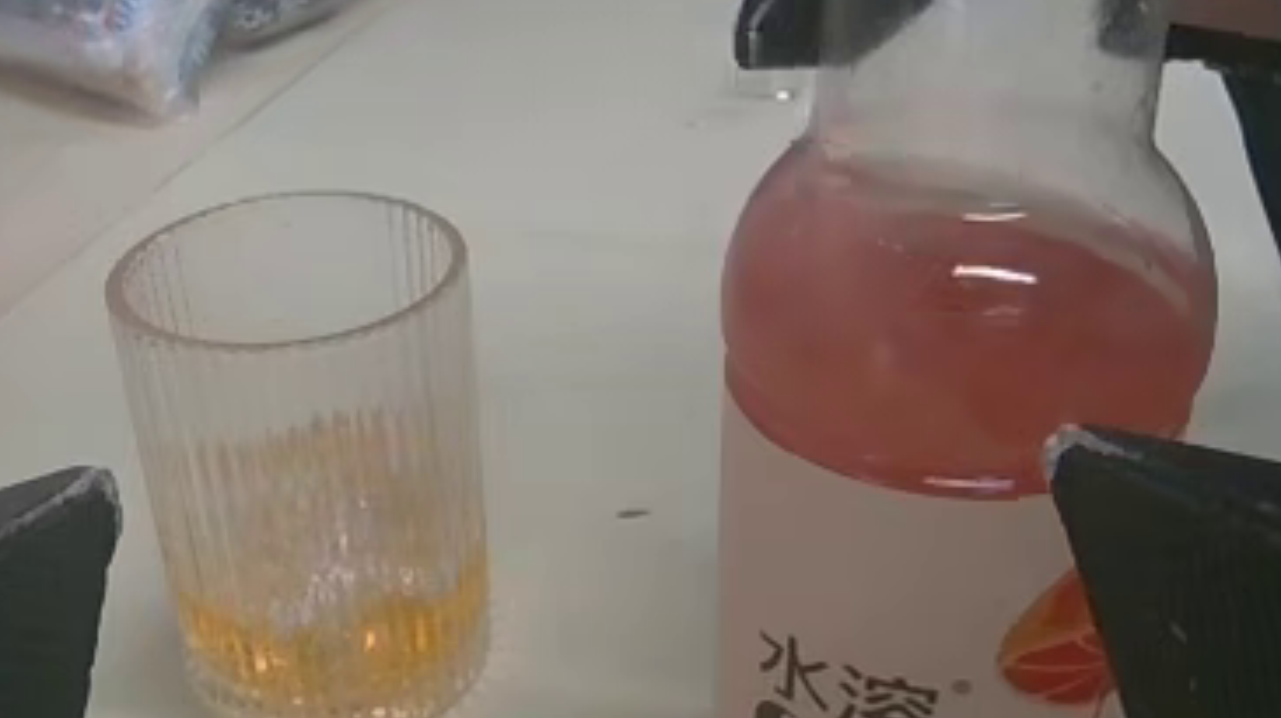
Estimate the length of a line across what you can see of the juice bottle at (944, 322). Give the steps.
Physical size ≈ 5.9 cm
Opposite edges: (724, 317), (1211, 330)
Size in the image = √((1211 - 724)² + (330 - 317)²) = 487 px
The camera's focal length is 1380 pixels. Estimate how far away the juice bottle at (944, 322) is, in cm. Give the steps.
Distance = focal length × physical size / size in the image = 1380 × 5.9 / 487 = 16.7 cm
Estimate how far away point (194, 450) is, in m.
0.250
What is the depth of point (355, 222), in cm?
28.9
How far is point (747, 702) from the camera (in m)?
0.206
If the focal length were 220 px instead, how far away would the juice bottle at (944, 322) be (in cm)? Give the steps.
Distance = focal length × physical size / size in the image = 220 × 5.9 / 487 = 2.7 cm
